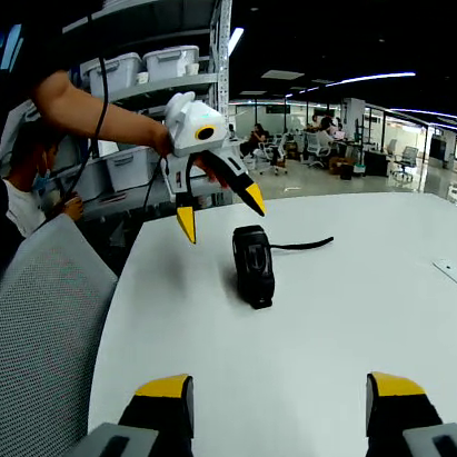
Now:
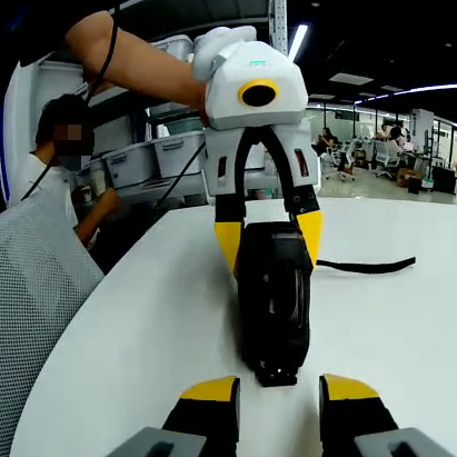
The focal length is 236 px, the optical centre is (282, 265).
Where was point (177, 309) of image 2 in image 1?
[191, 286]
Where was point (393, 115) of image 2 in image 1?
[324, 105]
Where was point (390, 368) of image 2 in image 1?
[322, 294]
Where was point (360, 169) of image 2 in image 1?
[292, 161]
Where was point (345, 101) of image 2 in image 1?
[276, 96]
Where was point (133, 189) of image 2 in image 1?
[91, 205]
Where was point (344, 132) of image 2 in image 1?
[275, 126]
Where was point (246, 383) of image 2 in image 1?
[248, 311]
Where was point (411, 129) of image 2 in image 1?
[343, 118]
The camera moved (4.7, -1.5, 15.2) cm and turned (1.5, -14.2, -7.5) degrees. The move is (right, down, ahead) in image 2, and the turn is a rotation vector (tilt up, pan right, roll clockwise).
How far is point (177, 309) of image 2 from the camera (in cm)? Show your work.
In image 1: (191, 286)
Lens distortion: too large to triangulate
Depth ≈ 21.0 cm
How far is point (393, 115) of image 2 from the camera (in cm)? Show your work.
In image 1: (324, 105)
Lens distortion: too large to triangulate
Depth ≈ 476.8 cm
